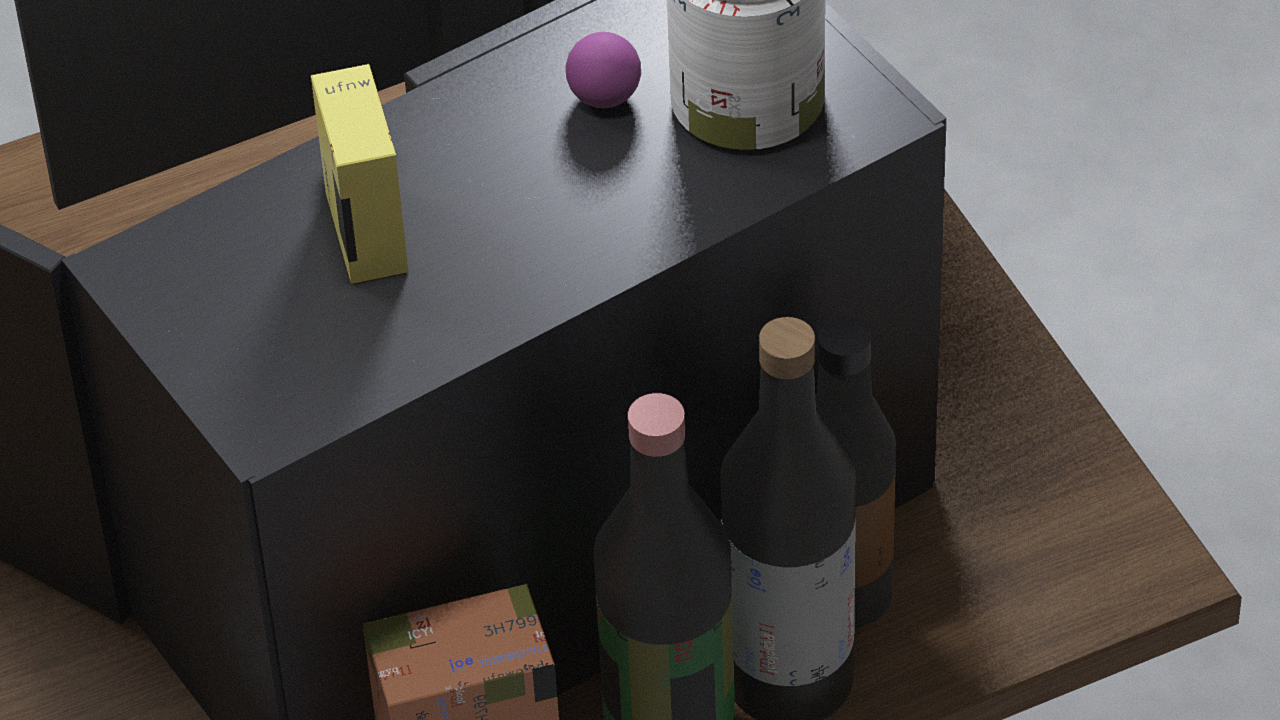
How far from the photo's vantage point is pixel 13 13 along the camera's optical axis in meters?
3.813

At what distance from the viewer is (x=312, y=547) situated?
2.246m

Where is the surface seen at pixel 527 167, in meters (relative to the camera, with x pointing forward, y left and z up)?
(2.327, 0.063, 0.107)

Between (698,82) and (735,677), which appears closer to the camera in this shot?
(698,82)

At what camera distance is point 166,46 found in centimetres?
252.1

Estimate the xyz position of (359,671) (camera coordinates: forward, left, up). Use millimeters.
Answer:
(2344, 157, -175)

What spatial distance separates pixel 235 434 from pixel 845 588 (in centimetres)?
39.0

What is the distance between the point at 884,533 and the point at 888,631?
0.078 meters

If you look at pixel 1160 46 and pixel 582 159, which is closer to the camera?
pixel 582 159

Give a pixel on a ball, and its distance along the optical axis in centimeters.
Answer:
(603, 69), 232.5 centimeters

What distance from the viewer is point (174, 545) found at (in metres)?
2.361

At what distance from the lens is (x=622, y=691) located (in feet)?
7.742

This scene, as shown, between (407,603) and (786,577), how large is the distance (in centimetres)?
21.4

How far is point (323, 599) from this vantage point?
228.2cm

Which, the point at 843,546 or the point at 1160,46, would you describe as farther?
the point at 1160,46

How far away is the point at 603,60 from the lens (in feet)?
7.627

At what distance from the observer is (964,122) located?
3.681 metres

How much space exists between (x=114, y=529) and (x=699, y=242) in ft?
1.380
